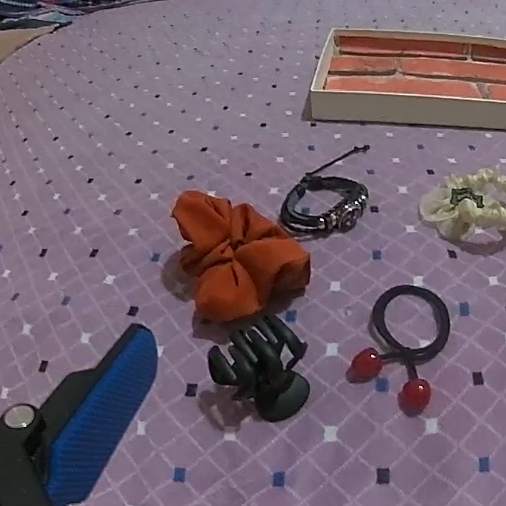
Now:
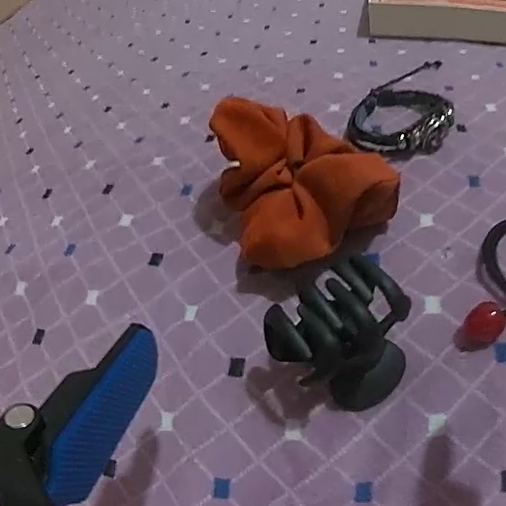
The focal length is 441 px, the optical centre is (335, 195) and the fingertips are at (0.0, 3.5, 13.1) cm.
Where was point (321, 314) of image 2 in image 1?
[244, 353]
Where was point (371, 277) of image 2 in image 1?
[279, 332]
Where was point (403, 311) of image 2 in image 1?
[301, 356]
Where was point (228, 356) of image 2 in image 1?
[185, 382]
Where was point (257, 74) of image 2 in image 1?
[214, 156]
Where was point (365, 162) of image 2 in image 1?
[283, 247]
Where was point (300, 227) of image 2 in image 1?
[236, 292]
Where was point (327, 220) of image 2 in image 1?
[256, 288]
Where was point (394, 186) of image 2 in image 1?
[304, 264]
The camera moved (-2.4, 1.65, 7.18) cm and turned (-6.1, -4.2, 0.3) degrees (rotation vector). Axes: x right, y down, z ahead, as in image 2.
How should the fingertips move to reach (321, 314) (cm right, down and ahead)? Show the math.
Same point in image 1: (244, 353)
Lens distortion: too large to triangulate
Estimated depth: about 13.2 cm
Right of the camera = (x - centre x) * depth / focal length = (321 - 335) * 13.2 / 441 = -0.4 cm
Down from the camera = (y - centre y) * depth / focal length = (314 - 195) * 13.2 / 441 = 3.6 cm
Offset = (right, down, depth) - fingertips = (-0.4, 3.6, 13.2) - (0.0, 3.5, 13.1) = (-0.4, 0.1, 0.1) cm
Between the fingers? yes
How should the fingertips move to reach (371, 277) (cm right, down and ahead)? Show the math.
Same point in image 1: (279, 332)
Lens distortion: too large to triangulate
Estimated depth: about 14.0 cm
Right of the camera = (x - centre x) * depth / focal length = (371 - 335) * 14.0 / 441 = 1.1 cm
Down from the camera = (y - centre y) * depth / focal length = (277 - 195) * 14.0 / 441 = 2.6 cm
Offset = (right, down, depth) - fingertips = (1.1, 2.6, 14.0) - (0.0, 3.5, 13.1) = (1.1, -0.9, 0.9) cm
Between the fingers? maybe
